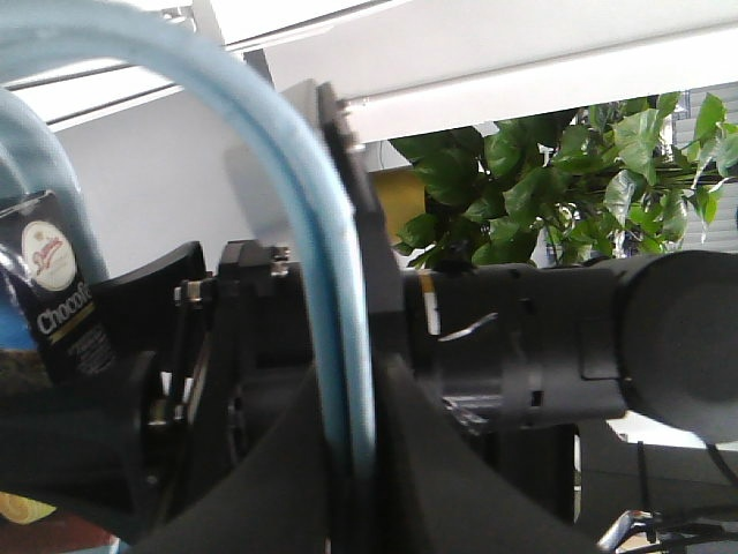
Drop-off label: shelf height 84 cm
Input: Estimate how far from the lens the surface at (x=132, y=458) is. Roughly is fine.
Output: Approximately 16 centimetres
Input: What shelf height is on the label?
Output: 84 cm
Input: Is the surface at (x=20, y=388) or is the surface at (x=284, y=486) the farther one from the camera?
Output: The surface at (x=20, y=388)
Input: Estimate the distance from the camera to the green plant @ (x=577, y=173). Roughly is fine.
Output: Approximately 140 centimetres
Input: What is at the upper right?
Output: It is a leafy green plant.
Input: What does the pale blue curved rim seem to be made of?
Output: It seems to be made of plastic.
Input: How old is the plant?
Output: The photo can't show how old the plant is.
